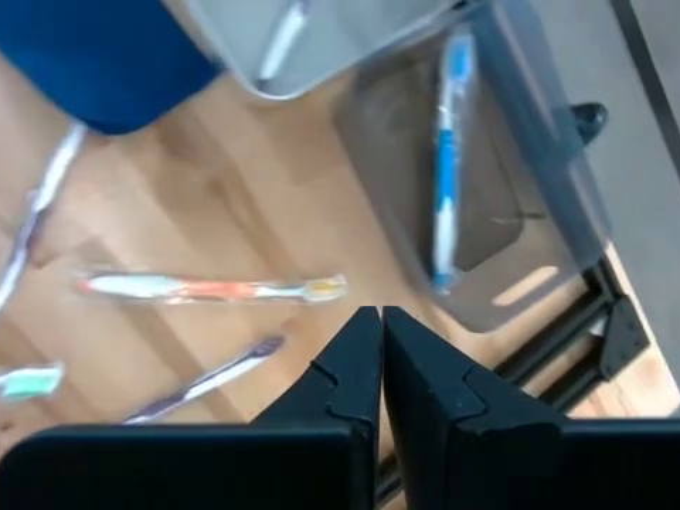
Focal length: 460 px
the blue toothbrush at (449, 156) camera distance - 35.0 centimeters.
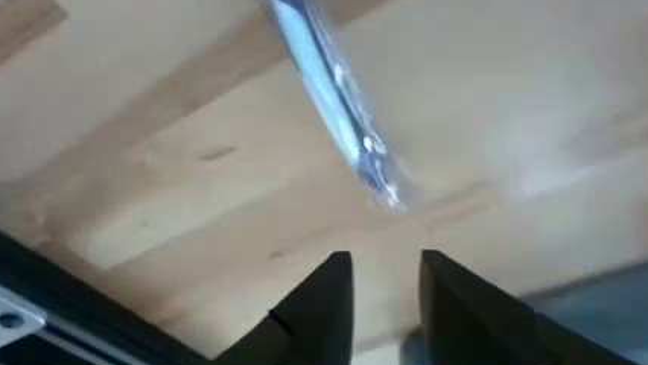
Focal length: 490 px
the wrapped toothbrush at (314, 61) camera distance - 14.9 centimeters.
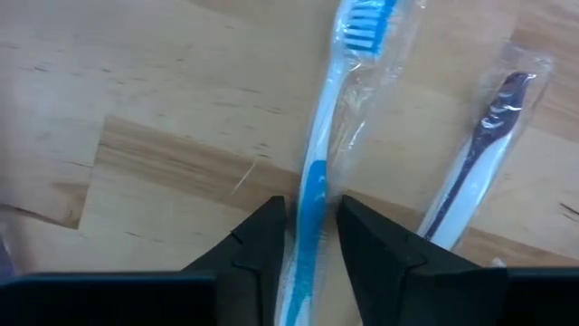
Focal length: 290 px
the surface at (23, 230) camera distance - 10.0 centimeters.
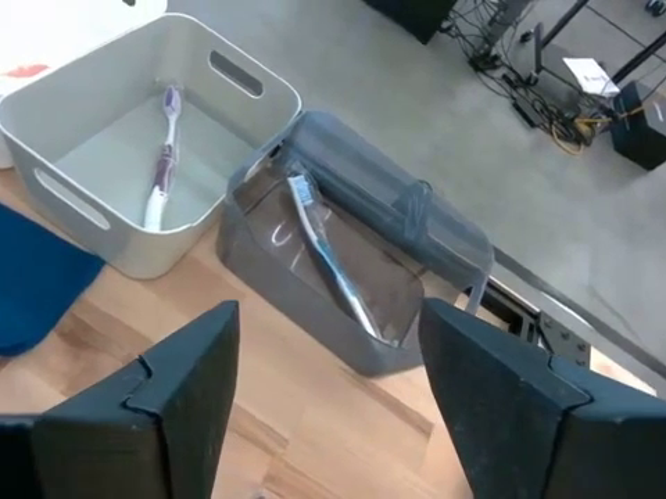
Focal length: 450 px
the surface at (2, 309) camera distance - 26.8 centimeters.
